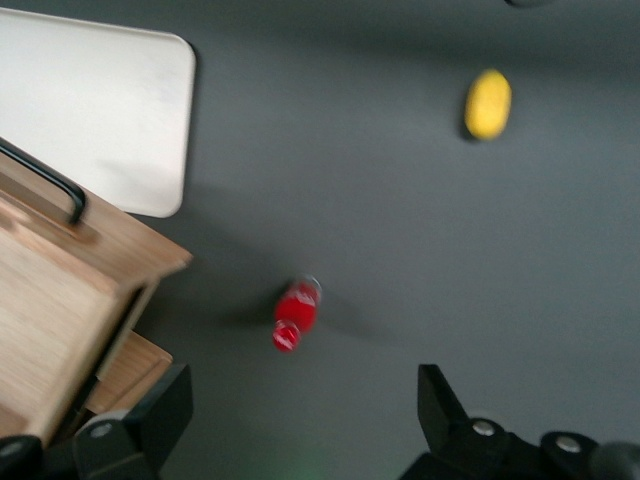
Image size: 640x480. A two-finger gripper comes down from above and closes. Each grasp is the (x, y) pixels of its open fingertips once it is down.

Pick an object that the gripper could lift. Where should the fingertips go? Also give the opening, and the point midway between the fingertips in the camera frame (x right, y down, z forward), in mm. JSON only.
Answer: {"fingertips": [[268, 303], [291, 359]], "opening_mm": 78, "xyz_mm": [-54, 113, 475]}

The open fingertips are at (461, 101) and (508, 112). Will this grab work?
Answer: Yes

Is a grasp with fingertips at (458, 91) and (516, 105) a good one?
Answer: Yes

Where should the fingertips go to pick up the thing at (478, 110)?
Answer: [[460, 99], [509, 111]]

